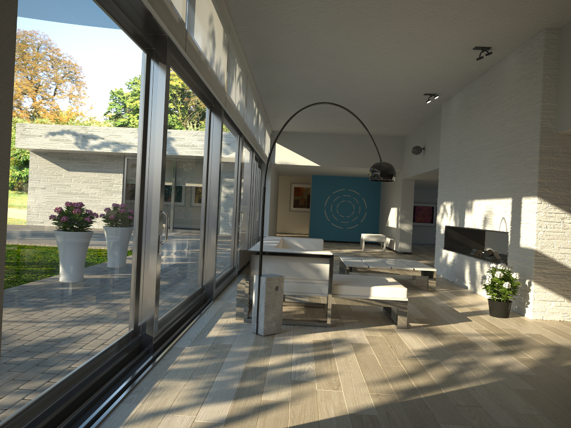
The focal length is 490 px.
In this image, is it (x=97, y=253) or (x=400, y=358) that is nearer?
(x=97, y=253)

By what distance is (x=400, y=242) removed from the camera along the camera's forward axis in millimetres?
12874

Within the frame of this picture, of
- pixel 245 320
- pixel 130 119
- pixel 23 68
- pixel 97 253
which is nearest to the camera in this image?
pixel 23 68

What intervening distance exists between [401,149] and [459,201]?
5390 mm

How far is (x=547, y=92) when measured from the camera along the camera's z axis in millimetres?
5172

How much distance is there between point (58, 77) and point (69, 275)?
94 cm

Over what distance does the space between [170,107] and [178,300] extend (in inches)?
65.4

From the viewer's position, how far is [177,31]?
3.25 meters

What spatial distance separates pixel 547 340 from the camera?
14.0 ft

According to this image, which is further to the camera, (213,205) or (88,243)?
(213,205)

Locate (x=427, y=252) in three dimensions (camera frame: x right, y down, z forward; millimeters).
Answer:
(4015, 1261, 13990)

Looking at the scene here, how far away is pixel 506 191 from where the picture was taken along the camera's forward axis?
19.5 ft

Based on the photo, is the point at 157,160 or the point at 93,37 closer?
the point at 93,37

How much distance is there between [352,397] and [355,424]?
13.7 inches

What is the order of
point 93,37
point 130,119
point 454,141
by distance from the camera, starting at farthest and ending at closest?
point 454,141 → point 130,119 → point 93,37

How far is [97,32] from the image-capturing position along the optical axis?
260cm

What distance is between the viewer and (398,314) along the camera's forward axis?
445cm

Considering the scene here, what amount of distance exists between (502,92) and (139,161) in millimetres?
4803

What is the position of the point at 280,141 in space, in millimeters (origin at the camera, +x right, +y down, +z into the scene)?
(-124, -1728, 12979)

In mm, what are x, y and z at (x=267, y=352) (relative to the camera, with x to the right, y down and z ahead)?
(-126, 1036, 3535)

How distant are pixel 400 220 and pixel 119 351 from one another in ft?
35.1

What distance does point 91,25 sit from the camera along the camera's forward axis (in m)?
2.53

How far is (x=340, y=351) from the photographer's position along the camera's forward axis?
364 centimetres
